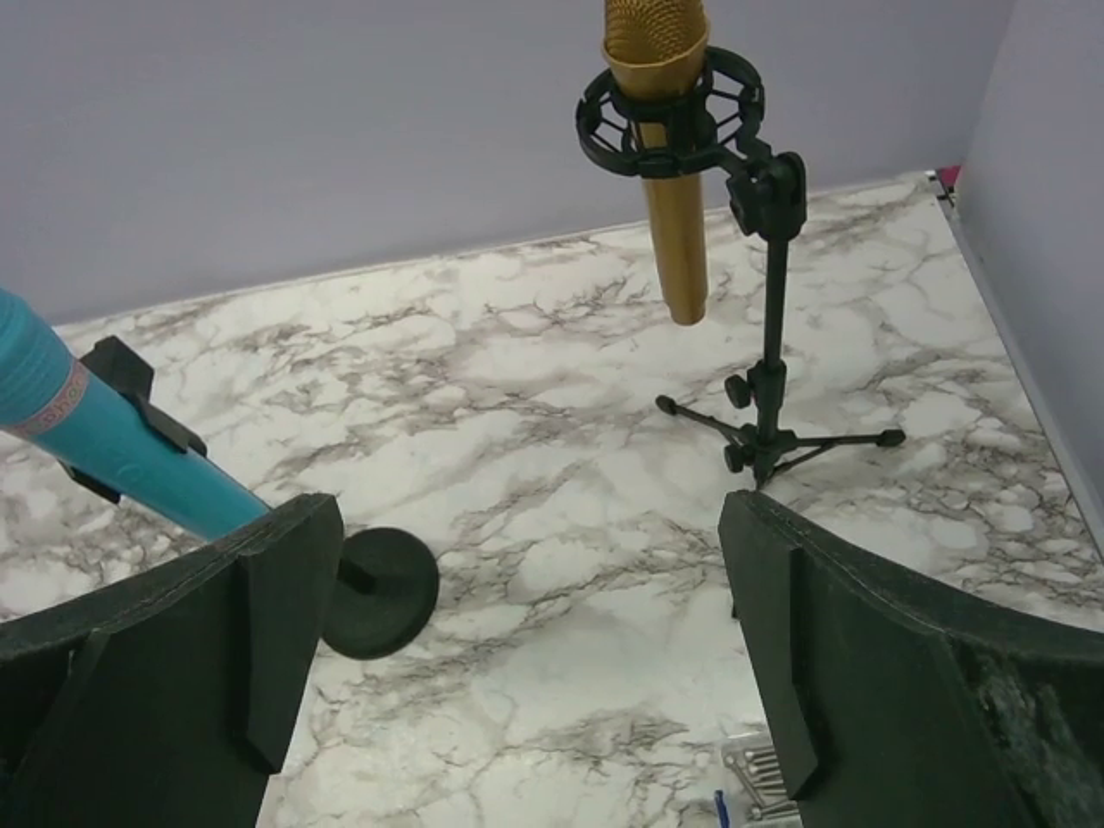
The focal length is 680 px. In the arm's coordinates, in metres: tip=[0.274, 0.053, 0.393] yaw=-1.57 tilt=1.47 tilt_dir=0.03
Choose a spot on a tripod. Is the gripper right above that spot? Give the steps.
Tripod: at (771, 416)
Spot straight below the gripper: (669, 751)
Offset right in the picture: about 0.094 m
Offset up in the picture: about 0.182 m
Picture right, in the arm's axes = (cos(yaw), sin(yaw)) = (cos(-1.57), sin(-1.57)) = (0.001, -1.000)
Picture up, in the arm's axes = (-sin(yaw), cos(yaw)) = (1.000, 0.001)
Move = offset right * picture right + offset up * picture up = 0.094 * (0.001, -1.000) + 0.182 * (1.000, 0.001) = (0.182, -0.094) m
Goal = tip + move = (0.274, 0.053) + (0.182, -0.094) = (0.456, -0.041) m
Length of the move = sqrt(0.182^2 + (-0.094)^2) = 0.205 m
Lined up (within 0.02 m)? 0.205 >= 0.02, so no
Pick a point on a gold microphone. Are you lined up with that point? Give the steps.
Gold microphone: at (680, 238)
Spot straight below the gripper: (669, 751)
Offset right in the picture: about 0.048 m
Offset up in the picture: about 0.245 m
Picture right, in the arm's axes = (cos(yaw), sin(yaw)) = (cos(-1.57), sin(-1.57)) = (0.001, -1.000)
Picture up, in the arm's axes = (-sin(yaw), cos(yaw)) = (1.000, 0.001)
Move = offset right * picture right + offset up * picture up = 0.048 * (0.001, -1.000) + 0.245 * (1.000, 0.001) = (0.245, -0.048) m
Goal = tip + move = (0.274, 0.053) + (0.245, -0.048) = (0.519, 0.005) m
Length of the move = sqrt(0.245^2 + (-0.048)^2) = 0.250 m
Lined up (within 0.02 m)? 0.250 >= 0.02, so no
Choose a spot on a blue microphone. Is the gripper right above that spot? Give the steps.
Blue microphone: at (104, 440)
Spot straight below the gripper: (669, 751)
Offset right in the picture: about -0.190 m
Offset up in the picture: about 0.075 m
Picture right, in the arm's axes = (cos(yaw), sin(yaw)) = (cos(-1.57), sin(-1.57)) = (0.001, -1.000)
Picture up, in the arm's axes = (-sin(yaw), cos(yaw)) = (1.000, 0.001)
Move = offset right * picture right + offset up * picture up = -0.190 * (0.001, -1.000) + 0.075 * (1.000, 0.001) = (0.075, 0.190) m
Goal = tip + move = (0.274, 0.053) + (0.075, 0.190) = (0.349, 0.243) m
Length of the move = sqrt(0.075^2 + 0.190^2) = 0.204 m
Lined up (within 0.02 m)? 0.204 >= 0.02, so no
